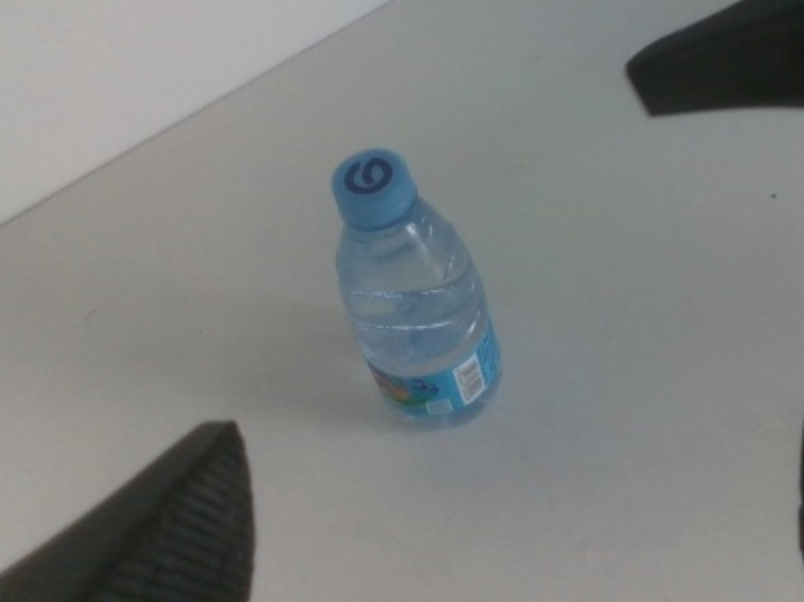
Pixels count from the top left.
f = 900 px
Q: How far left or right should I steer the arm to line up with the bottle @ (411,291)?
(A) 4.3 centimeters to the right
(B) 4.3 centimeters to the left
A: B
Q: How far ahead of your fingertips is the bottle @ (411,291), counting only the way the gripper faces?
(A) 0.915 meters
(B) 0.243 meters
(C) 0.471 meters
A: B
